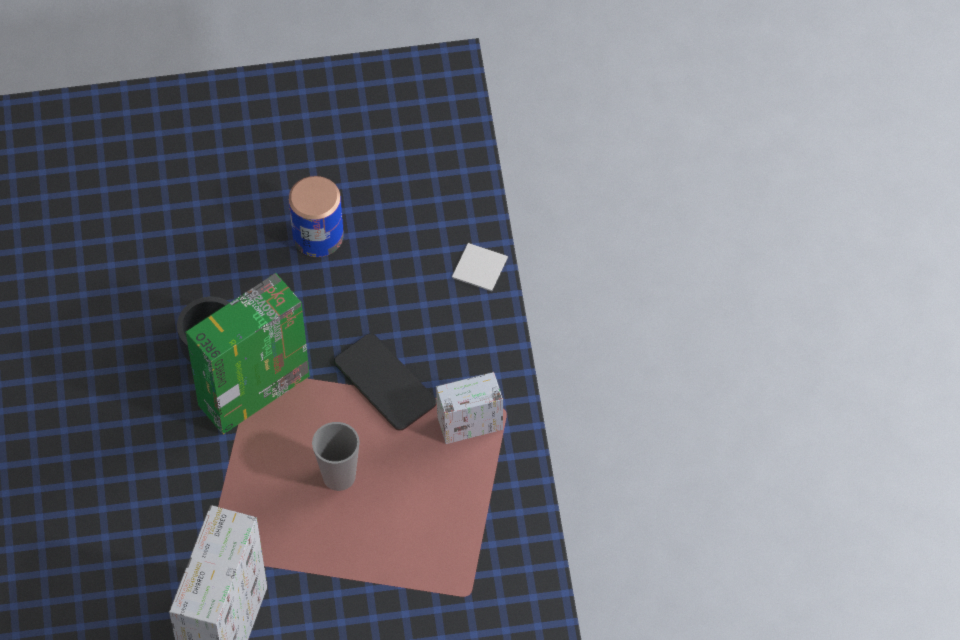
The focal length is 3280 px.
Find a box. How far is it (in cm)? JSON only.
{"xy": [221, 580], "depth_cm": 429.0}
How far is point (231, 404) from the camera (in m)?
4.592
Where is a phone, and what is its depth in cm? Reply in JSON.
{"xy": [385, 382], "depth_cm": 467.2}
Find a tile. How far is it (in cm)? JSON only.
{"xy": [479, 267], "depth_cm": 477.4}
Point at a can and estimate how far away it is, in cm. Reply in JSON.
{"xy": [316, 216], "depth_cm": 469.8}
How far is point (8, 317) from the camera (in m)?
4.744
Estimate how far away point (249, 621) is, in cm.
445.7
